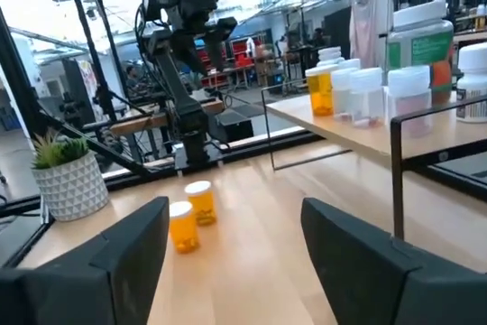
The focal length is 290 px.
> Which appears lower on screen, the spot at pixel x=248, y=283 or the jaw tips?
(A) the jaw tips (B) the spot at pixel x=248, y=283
(B)
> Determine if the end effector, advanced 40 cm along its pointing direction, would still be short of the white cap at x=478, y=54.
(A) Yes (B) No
(B)
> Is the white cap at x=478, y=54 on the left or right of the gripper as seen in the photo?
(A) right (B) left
(A)
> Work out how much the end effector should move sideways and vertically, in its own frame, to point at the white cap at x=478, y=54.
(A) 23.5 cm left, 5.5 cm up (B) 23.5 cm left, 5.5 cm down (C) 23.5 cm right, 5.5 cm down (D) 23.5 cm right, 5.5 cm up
(D)
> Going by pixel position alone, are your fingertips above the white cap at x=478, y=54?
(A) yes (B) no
(B)
